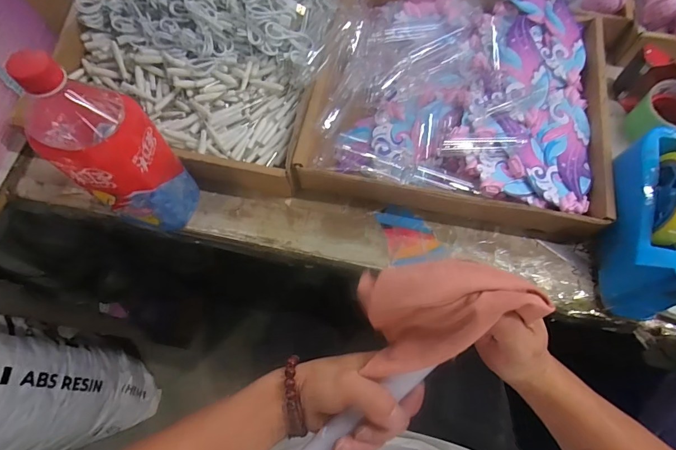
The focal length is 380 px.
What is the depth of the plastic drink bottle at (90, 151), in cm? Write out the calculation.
Opposite edges: (5, 66), (197, 205)
True size ≈ 23.1 cm
Size in pixels = √((197 − 5)² + (205 − 66)²) = 237 px
Distance = focal length × true size / size in pixels = 380 × 23.1 / 237 = 37.0 cm
